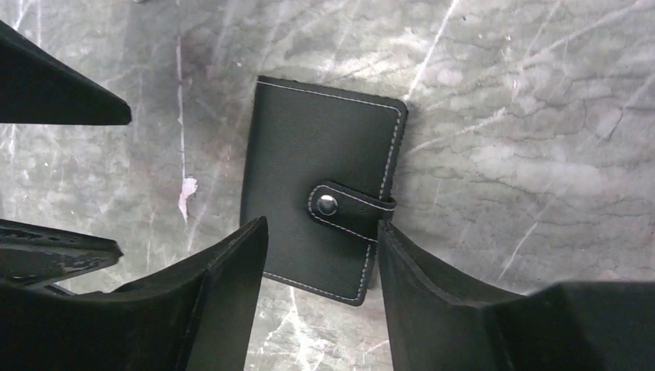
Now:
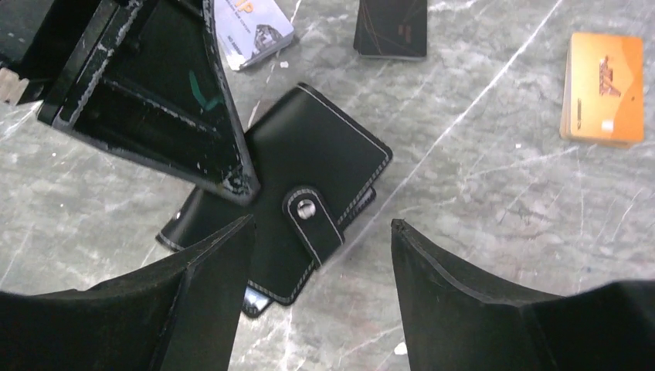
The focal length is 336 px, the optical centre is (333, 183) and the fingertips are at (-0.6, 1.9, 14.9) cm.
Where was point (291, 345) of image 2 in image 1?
[305, 338]
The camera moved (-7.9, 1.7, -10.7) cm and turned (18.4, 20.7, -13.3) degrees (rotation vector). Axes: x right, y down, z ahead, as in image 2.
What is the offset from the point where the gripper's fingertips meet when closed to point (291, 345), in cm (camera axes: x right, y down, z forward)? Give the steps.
In image 1: (305, 338)
Lens distortion: small
Without the rotation = (305, 338) rotated by (-18.4, -20.7, 13.3) degrees = (78, 503)
Parallax in x = 78 - 291 = -213 px
Pixels from centre = 78 - 333 = -255 px
Depth = (focal length · move right - pixels from centre · move ahead) / parallax = (336 · (-7.9) - (-255) · (-10.7)) / (-213) = (-2654.4 - 2728.5) / (-213) = -5382.9 / (-213) = 25.3 cm
Right of the camera = (x - centre x) · depth / focal length = (291 - 333) · 25.3 / 336 = -3.2 cm
Down from the camera = (y - centre y) · depth / focal length = (345 - 183) · 25.3 / 336 = 12.2 cm
From the fingertips = (right, down, depth) - fingertips = (-3.2, 12.2, 25.3) - (-0.6, 1.9, 14.9) = (-2.6, 10.3, 10.4) cm
Between the fingers? no
